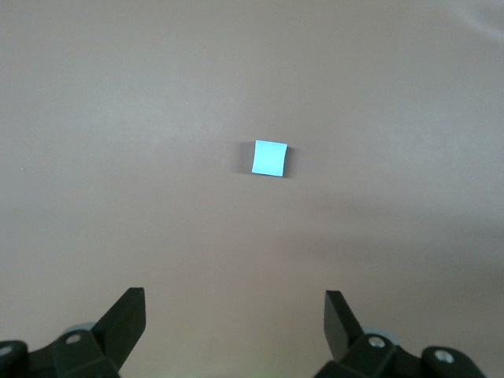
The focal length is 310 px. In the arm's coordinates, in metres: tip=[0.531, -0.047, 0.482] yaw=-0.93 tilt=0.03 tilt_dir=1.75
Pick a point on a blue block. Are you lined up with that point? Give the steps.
Blue block: pixel (269, 158)
Spot straight below the gripper: (255, 204)
Error right in the picture ≈ 0.031 m
Error up in the picture ≈ 0.093 m
Picture right, in the arm's axes = (cos(yaw), sin(yaw)) = (cos(-0.93), sin(-0.93)) = (0.598, -0.802)
Picture up, in the arm's axes = (-sin(yaw), cos(yaw)) = (0.802, 0.598)
Move = error right × picture right + error up × picture up = 0.031 × (0.598, -0.802) + 0.093 × (0.802, 0.598) = (0.093, 0.031) m
Target = tip + move = (0.531, -0.047) + (0.093, 0.031) = (0.624, -0.016) m
Length of the move = √(0.093² + 0.031²) = 0.098 m
Lined up (within 0.02 m)? 0.098 ≥ 0.02, so no
